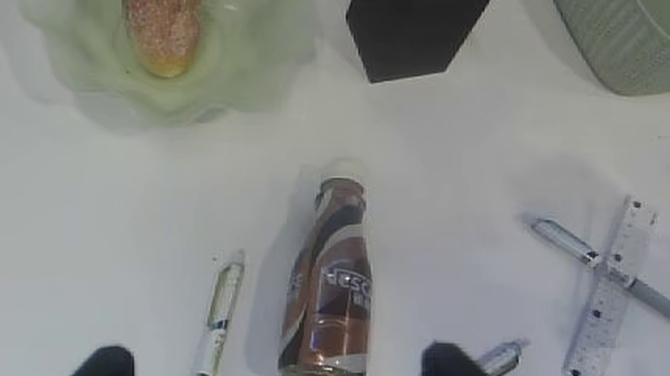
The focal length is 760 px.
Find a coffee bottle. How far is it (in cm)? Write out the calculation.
Location: (329, 300)
Edge pixels: (291, 272), (370, 279)
Size in pixels = √((370 - 291)² + (279 - 272)²) = 79 px
Real size ≈ 5.3 cm
Depth = focal length × real size / size in pixels = 760 × 5.3 / 79 = 51.0 cm
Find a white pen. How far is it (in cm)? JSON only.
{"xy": [228, 278], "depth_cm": 54.0}
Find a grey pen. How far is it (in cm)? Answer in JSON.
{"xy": [499, 359], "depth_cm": 54.7}
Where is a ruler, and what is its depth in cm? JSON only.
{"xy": [599, 328], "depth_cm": 57.4}
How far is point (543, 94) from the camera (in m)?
0.67
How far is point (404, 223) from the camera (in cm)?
58.9
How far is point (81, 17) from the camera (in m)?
0.61
